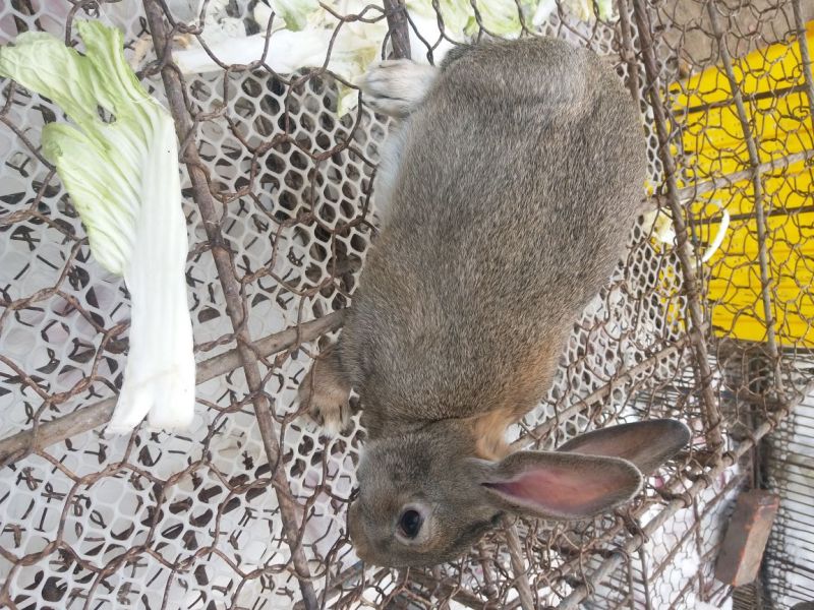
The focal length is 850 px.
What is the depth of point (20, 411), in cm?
56.0
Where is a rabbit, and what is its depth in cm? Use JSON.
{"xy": [486, 298], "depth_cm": 58.4}
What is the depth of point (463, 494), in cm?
57.0
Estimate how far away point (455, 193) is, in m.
0.593
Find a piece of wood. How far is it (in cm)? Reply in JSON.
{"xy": [747, 537], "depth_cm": 96.0}
